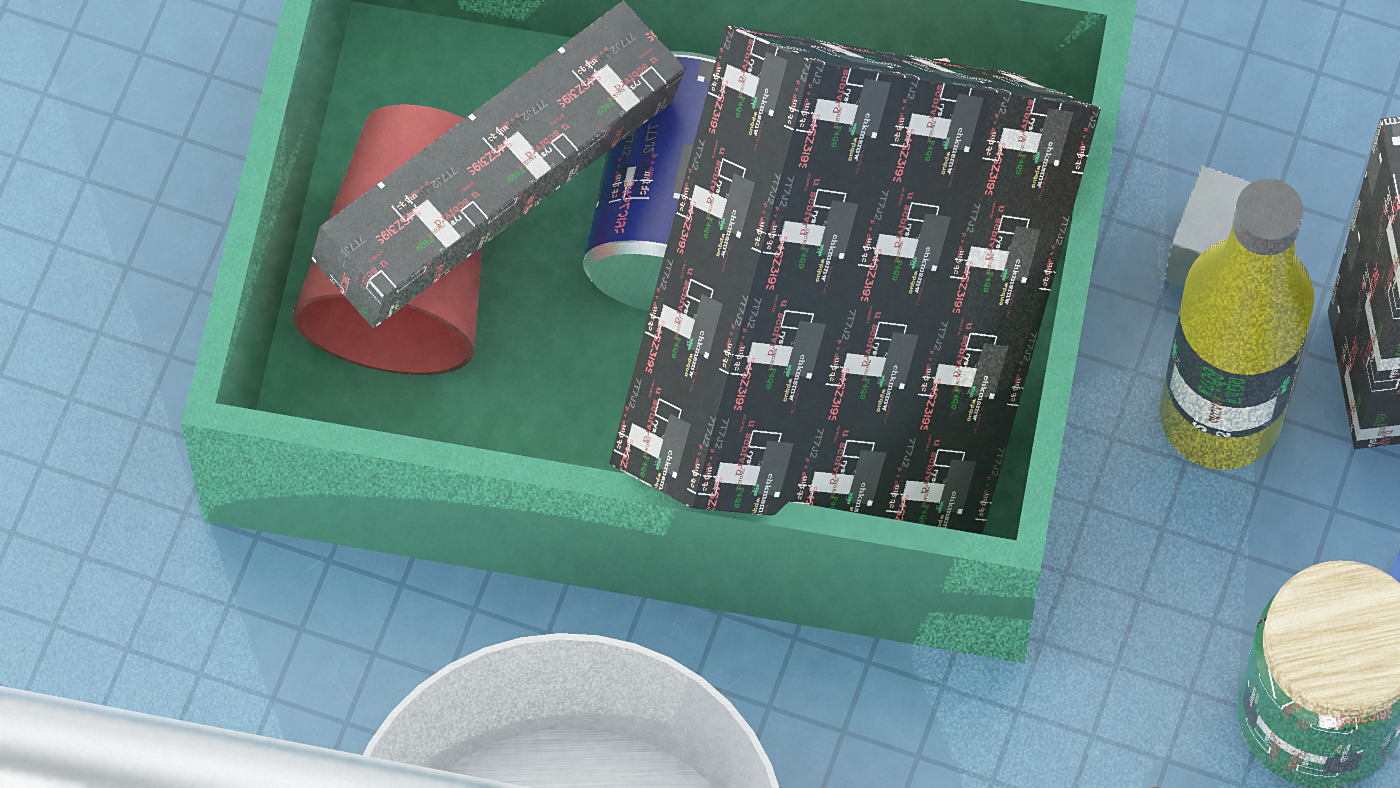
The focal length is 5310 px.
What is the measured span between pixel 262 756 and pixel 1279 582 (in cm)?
77.5

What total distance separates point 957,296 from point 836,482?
103mm

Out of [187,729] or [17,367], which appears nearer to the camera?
[187,729]

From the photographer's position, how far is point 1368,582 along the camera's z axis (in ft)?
7.960

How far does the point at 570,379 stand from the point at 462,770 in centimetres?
20.7

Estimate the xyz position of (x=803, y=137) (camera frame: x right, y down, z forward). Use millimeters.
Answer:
(46, -114, 2367)

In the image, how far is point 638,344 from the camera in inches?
101.84

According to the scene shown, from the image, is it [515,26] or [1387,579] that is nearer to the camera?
[1387,579]

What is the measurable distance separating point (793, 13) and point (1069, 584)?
30.9 cm

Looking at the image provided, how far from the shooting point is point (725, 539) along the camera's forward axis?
245.0cm

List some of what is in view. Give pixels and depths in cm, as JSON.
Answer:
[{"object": "bottle", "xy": [1240, 334], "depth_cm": 242.9}]

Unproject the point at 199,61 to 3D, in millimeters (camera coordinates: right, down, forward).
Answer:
(-250, -166, 2651)

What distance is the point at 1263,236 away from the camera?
92.88 inches

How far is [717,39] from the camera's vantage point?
262.6 cm

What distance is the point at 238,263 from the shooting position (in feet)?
8.119

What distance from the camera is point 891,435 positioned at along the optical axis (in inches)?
96.61

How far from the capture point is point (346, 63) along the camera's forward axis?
8.684 ft

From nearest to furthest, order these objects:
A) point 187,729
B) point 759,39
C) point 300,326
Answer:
point 187,729 < point 759,39 < point 300,326
